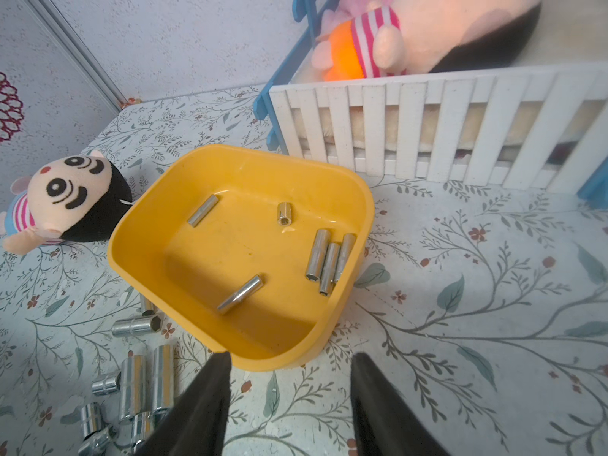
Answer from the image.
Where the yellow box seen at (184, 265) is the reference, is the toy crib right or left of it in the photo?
right
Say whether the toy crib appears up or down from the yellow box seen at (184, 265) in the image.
up
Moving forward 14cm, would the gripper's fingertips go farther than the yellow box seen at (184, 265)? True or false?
false
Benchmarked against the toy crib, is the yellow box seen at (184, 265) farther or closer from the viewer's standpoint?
farther
